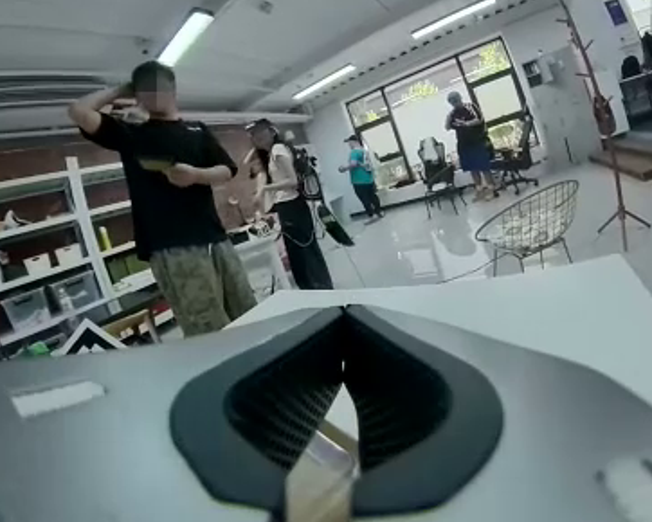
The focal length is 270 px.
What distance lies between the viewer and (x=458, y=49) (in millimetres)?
3195

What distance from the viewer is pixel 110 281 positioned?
8.752ft

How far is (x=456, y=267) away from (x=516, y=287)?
6.889 feet

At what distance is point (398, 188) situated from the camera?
4.660m

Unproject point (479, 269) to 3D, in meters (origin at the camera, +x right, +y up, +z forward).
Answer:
(1.265, -0.120, 2.119)

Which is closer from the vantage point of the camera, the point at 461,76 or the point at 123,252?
the point at 123,252

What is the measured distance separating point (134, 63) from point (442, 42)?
14.861 ft

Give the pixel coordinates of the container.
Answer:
(314,479)

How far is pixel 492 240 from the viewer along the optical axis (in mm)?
1286

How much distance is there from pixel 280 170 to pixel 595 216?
2.681 meters

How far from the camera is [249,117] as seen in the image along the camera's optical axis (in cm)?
413.3

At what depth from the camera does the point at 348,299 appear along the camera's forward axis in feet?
2.110

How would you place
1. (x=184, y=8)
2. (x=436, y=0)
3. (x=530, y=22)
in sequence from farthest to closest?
(x=530, y=22) > (x=436, y=0) > (x=184, y=8)

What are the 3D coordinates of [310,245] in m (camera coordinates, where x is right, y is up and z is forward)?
(-0.115, 0.111, 2.065)

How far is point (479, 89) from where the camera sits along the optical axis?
3.395 m

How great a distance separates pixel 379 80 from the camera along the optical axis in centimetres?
396.1

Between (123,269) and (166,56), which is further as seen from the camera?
(123,269)

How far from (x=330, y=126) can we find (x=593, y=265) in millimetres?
5005
